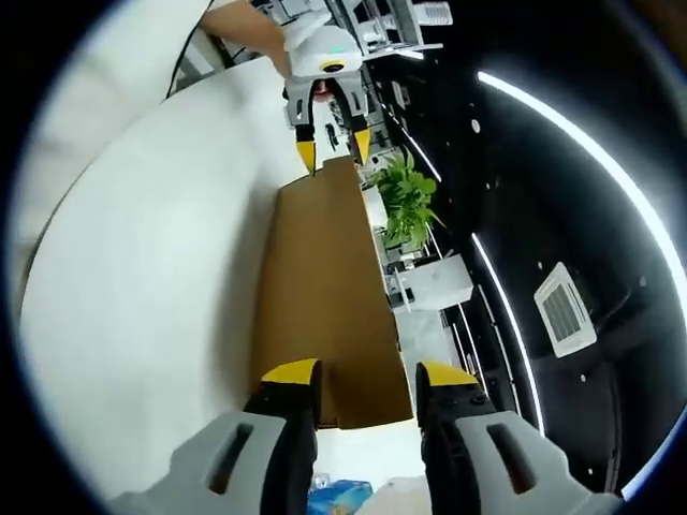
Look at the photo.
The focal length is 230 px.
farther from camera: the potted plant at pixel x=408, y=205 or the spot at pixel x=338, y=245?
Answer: The potted plant at pixel x=408, y=205.
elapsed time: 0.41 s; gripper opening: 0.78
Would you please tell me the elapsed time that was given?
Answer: The elapsed time is 0.41 s.
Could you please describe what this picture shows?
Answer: A fisheye view shows a gripper with yellow-tipped fingers in front of a brown box on a white surface, with another yellow-tipped gripper above it, a green plant and a dark ceiling with bright strip lights.
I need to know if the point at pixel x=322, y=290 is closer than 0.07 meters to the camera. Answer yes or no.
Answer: No.
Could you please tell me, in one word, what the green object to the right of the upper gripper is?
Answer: Plant
